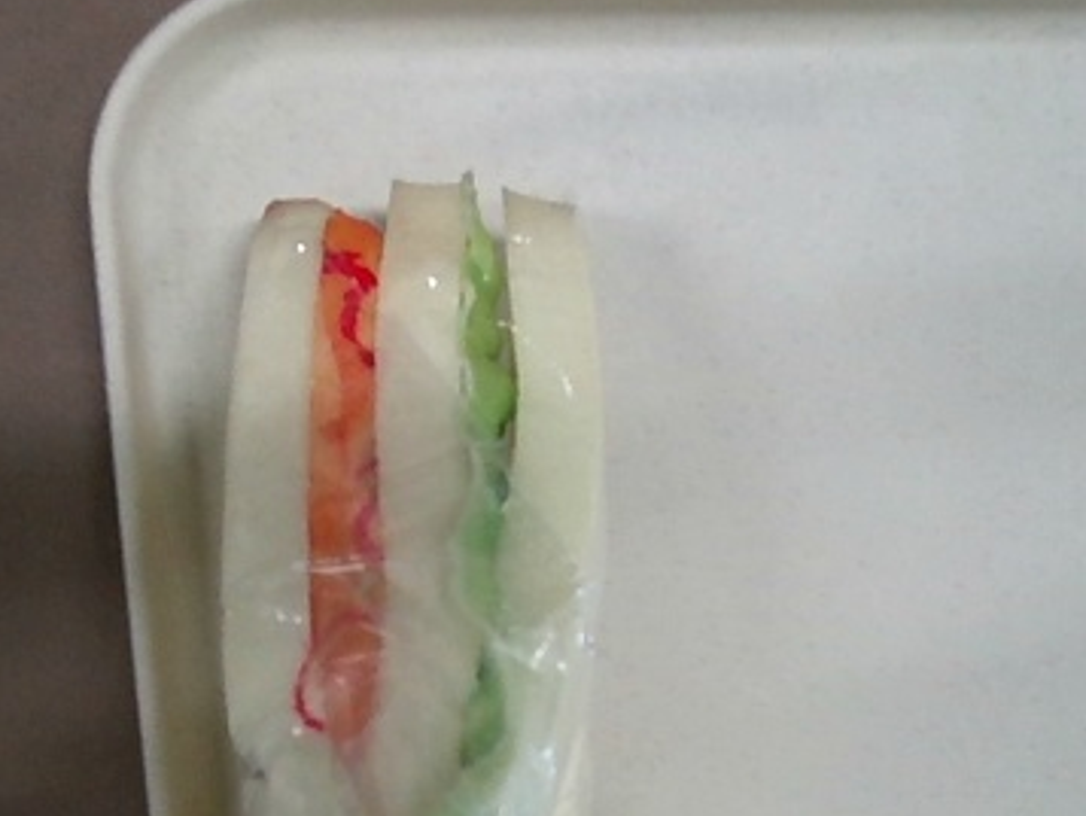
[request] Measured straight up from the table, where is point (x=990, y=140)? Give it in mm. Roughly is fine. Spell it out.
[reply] Zero millimetres
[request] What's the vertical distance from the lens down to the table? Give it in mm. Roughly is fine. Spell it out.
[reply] Two hundred nine millimetres
